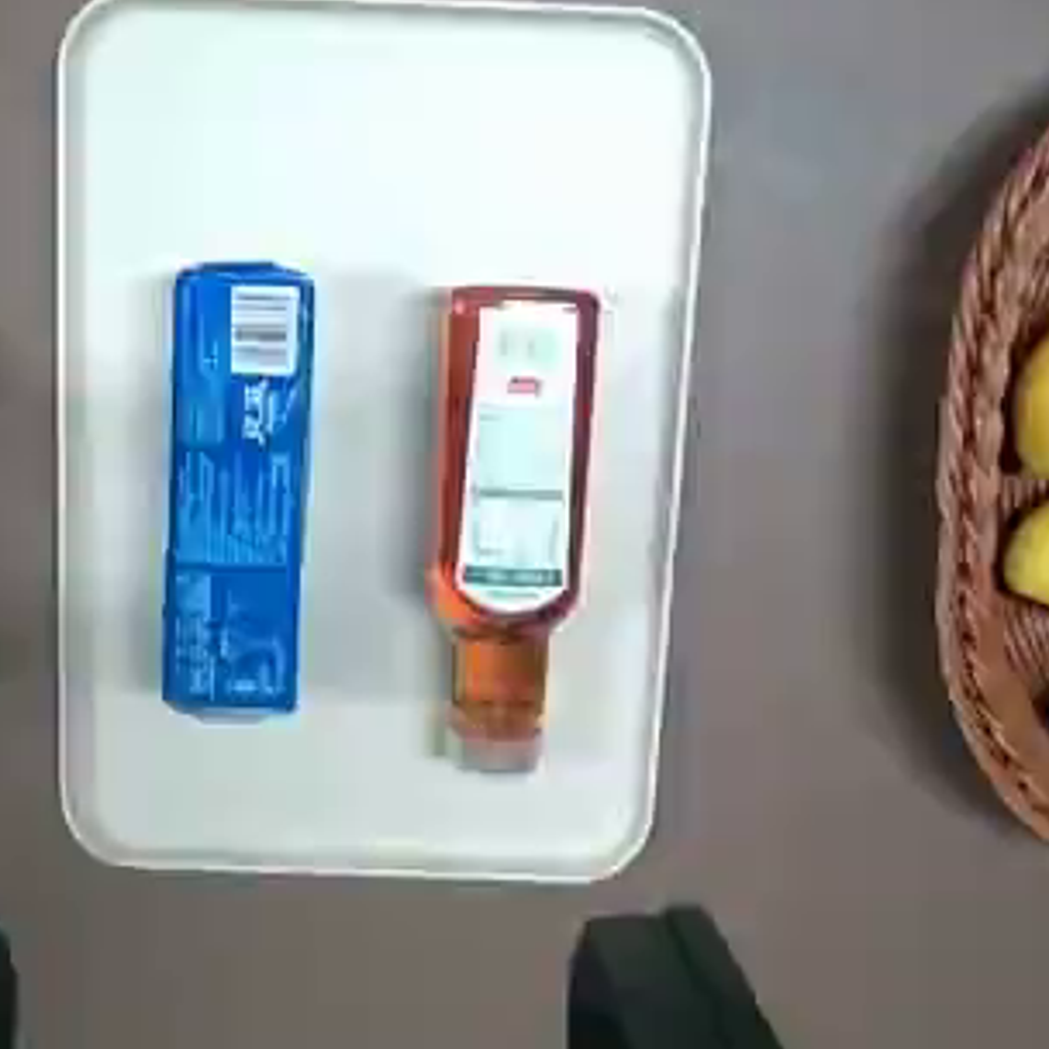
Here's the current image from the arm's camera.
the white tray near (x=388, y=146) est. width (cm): 26.6
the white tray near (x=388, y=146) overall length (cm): 37.7
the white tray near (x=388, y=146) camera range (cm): 55.1
